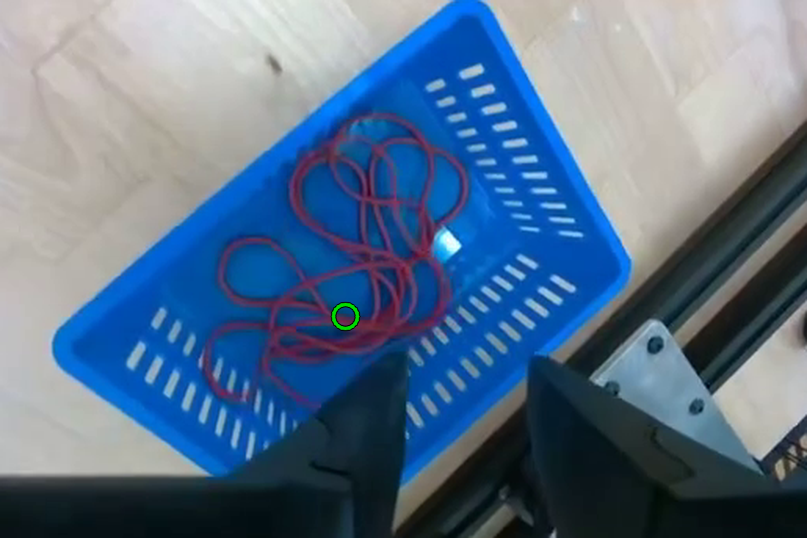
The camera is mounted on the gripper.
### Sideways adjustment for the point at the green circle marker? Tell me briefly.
From here, 4.4 cm to the left.

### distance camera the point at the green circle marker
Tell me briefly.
Maybe 21.3 cm.

